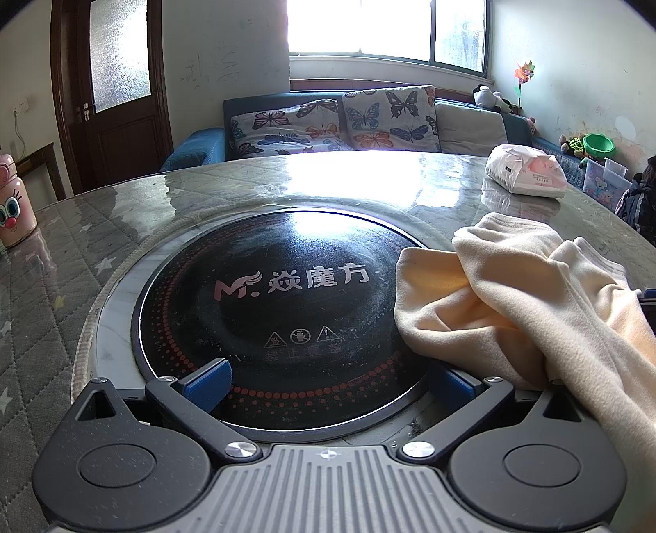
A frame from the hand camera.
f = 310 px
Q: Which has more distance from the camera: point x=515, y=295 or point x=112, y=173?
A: point x=112, y=173
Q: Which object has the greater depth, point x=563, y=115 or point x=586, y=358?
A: point x=563, y=115
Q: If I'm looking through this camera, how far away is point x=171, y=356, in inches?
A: 6.4
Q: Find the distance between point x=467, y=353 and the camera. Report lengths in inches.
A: 5.0
